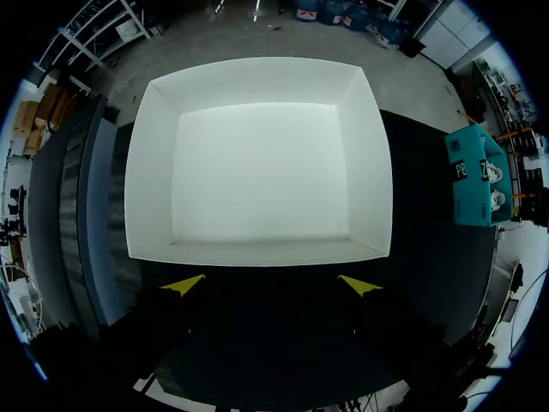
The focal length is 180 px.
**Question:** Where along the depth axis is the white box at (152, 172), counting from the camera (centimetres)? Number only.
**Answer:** 27.0

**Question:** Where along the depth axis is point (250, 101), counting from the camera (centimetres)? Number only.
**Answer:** 33.9

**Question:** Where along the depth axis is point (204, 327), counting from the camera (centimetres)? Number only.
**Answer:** 34.5

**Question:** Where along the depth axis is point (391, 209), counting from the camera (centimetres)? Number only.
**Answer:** 20.8

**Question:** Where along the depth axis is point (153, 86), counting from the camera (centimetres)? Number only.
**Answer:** 22.1

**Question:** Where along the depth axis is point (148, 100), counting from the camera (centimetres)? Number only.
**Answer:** 22.0

